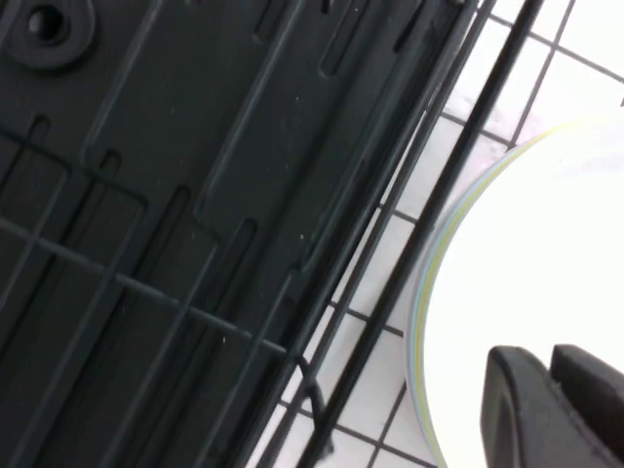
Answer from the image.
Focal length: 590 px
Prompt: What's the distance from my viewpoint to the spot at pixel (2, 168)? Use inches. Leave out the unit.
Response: 9.8

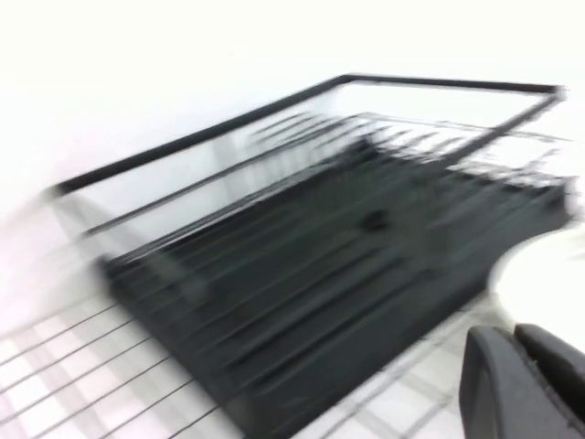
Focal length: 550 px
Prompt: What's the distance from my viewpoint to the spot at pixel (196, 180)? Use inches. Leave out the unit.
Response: 24.8

